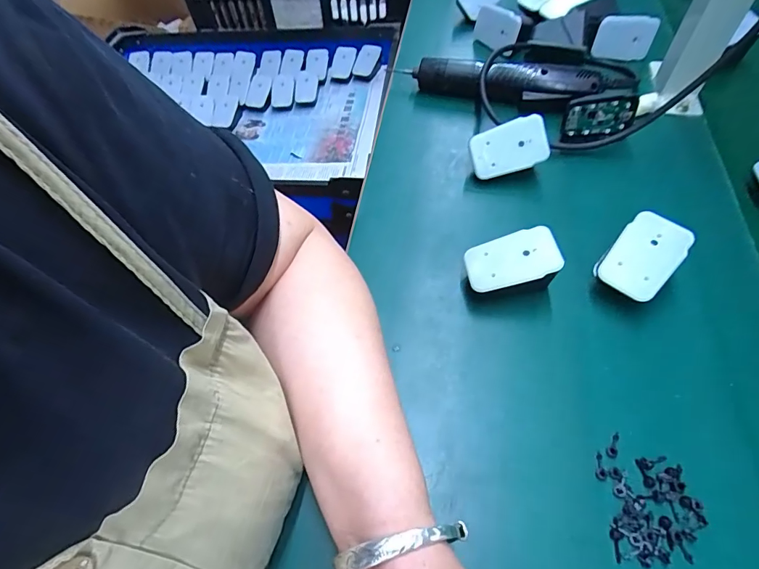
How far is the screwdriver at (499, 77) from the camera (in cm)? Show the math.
Edge pixels: (402, 72), (604, 84)
True span across the line of sight ≈ 22.8 cm
Apparent span = √((604 − 402)² + (84 − 72)²) = 202 px
Focal length ≈ 430 px
Depth = focal length × true span ÷ apparent span = 430 × 22.8 ÷ 202 = 48.5 cm
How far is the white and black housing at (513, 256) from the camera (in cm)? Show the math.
Edge pixels: (465, 273), (561, 252)
True span across the line of sight ≈ 7.8 cm
Apparent span = √((561 − 465)² + (273 − 252)²) = 98 px
Depth = focal length × true span ÷ apparent span = 430 × 7.8 ÷ 98 = 34.2 cm
